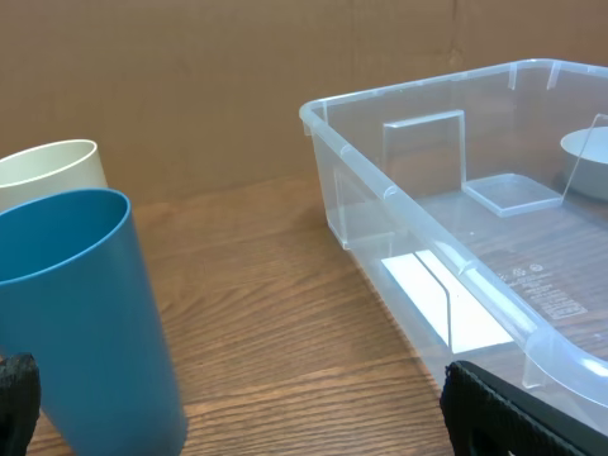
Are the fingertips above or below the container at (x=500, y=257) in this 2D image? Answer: below
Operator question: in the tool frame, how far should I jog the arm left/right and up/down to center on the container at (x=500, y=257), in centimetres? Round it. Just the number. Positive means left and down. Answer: (-23, 11)
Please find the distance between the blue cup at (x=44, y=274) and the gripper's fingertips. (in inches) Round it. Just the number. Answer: 4
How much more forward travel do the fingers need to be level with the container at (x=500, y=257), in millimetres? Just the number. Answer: 252
